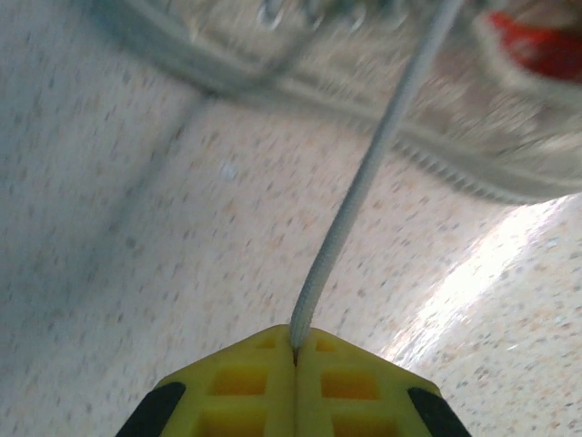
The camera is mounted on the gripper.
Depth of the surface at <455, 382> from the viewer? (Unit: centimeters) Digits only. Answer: 19.1
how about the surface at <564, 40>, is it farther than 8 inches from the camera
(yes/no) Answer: No
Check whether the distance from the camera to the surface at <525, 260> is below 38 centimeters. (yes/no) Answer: Yes
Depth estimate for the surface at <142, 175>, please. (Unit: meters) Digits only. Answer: 0.184
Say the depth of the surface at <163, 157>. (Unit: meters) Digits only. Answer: 0.184
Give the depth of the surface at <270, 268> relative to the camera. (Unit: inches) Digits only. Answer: 7.4
